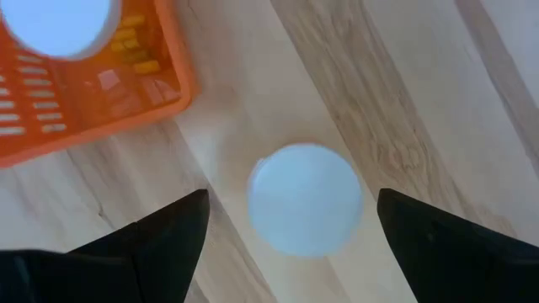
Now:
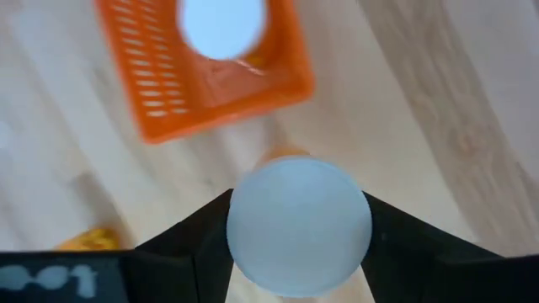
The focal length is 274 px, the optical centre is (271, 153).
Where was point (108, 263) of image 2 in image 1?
on the gripper
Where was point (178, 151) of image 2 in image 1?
[63, 177]
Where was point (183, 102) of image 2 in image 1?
[62, 115]
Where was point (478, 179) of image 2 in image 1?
hidden
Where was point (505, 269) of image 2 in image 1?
on the gripper
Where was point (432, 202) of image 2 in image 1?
[365, 229]
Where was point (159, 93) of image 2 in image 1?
[17, 104]
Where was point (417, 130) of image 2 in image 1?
[343, 146]
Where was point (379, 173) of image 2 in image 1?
hidden
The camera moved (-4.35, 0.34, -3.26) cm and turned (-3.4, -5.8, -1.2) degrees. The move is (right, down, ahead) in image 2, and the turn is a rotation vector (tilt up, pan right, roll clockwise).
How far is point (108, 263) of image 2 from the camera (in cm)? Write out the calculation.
In image 1: it moves with the camera, so can't triangulate
Estimated depth ≈ 3.5 cm
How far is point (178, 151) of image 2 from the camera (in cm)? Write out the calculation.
In image 1: (63, 177)
Lens distortion: small
With the camera's turn undone = (63, 177) rotated by (3.4, 5.8, 1.2) degrees = (104, 156)
Shift in x = 104 - 178 = -74 px
Pixels from centre = 104 - 271 = -167 px
Depth = (focal length · move right - pixels from centre · move ahead) / shift = (274 · (-4.35) - (-167) · (-3.26)) / (-74) = (-1191.9 - 544.42) / (-74) = -1736.32 / (-74) = 23.5 cm
